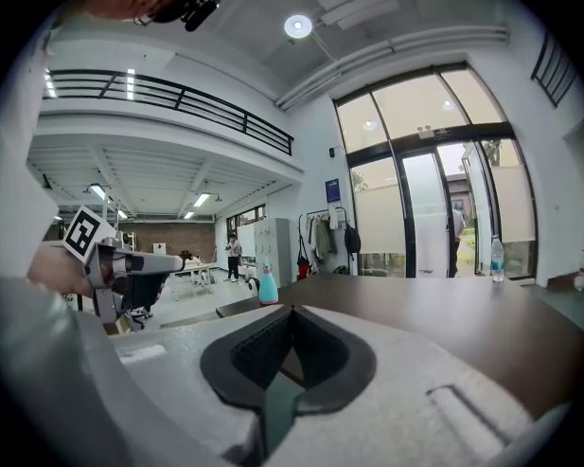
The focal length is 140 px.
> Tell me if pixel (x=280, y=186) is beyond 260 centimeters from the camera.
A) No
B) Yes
B
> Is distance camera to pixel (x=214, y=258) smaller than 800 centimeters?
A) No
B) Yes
B
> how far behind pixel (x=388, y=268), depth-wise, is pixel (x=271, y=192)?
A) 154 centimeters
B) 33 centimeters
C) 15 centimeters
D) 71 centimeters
A
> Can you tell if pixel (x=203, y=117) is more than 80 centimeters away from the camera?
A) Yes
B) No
A
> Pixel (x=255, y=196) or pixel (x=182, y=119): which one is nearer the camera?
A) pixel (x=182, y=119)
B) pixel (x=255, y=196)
A
